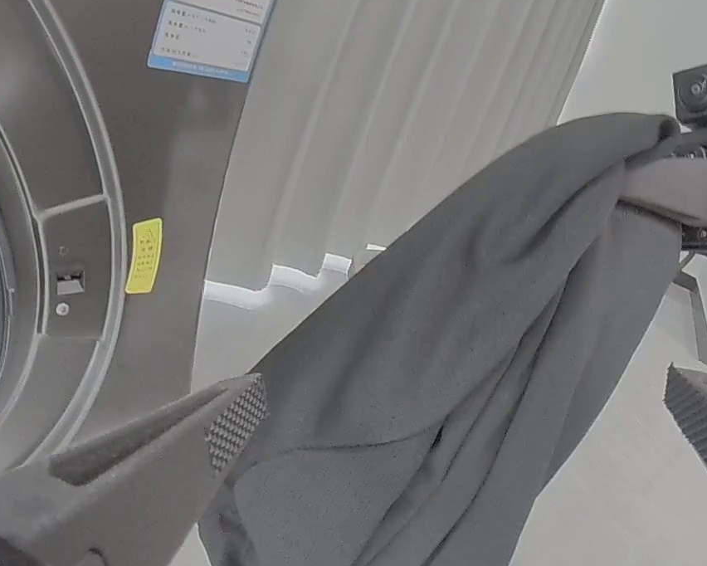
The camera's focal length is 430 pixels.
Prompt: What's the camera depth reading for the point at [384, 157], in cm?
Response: roughly 116.6 cm

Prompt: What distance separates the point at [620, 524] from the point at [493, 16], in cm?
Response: roughly 136.1 cm

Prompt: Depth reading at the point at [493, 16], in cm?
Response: roughly 108.3 cm

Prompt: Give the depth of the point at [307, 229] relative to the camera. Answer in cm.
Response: roughly 111.7 cm

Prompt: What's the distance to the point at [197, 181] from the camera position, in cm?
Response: roughly 27.3 cm

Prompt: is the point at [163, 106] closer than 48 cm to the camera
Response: yep

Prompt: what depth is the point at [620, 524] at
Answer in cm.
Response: roughly 72.4 cm

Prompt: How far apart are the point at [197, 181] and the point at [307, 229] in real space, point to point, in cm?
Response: roughly 84.8 cm

